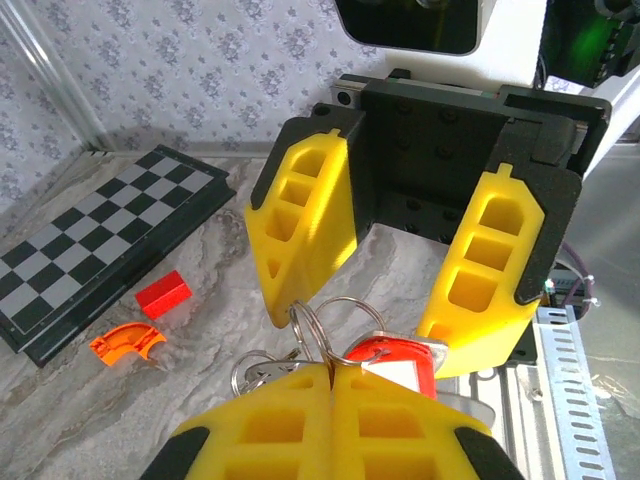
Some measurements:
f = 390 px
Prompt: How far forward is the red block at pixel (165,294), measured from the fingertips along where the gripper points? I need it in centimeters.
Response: 34.2 cm

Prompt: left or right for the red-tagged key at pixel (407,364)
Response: Right

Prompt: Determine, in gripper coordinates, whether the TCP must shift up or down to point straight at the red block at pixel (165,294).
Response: Down

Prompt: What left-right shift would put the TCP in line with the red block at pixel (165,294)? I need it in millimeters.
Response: Left: 205 mm

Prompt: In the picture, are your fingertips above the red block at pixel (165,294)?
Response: No

